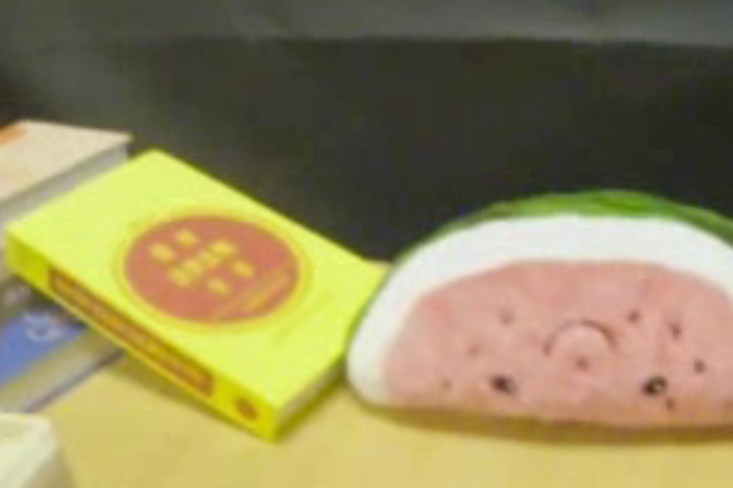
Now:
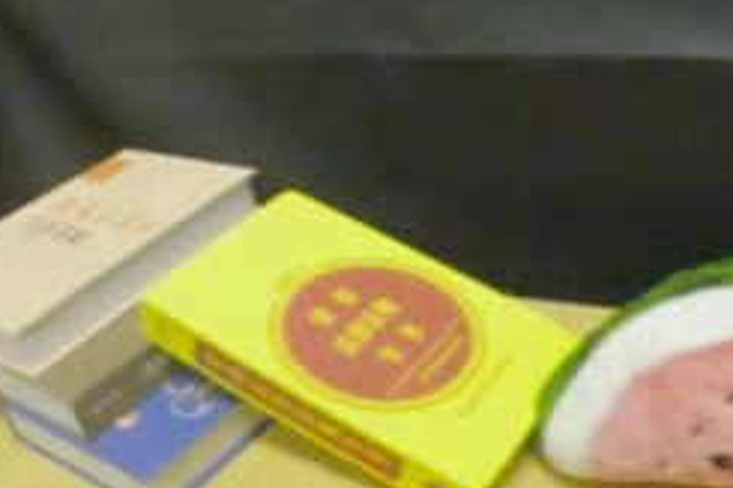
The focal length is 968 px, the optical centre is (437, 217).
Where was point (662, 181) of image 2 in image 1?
[503, 154]
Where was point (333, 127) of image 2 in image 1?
[210, 102]
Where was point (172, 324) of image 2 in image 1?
[31, 255]
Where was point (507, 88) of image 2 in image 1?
[362, 67]
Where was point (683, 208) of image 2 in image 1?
[523, 180]
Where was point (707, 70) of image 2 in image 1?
[542, 49]
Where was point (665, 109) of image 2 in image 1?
[505, 86]
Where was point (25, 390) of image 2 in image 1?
out of view
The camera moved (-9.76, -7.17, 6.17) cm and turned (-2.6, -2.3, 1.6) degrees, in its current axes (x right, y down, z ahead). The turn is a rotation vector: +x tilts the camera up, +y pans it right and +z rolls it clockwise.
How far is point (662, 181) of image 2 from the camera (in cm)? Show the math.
Same point in image 1: (503, 154)
Lens distortion: too large to triangulate
Estimated depth ~ 80.1 cm
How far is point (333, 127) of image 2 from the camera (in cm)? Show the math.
Same point in image 1: (210, 102)
Lens distortion: too large to triangulate
Estimated depth ~ 89.2 cm
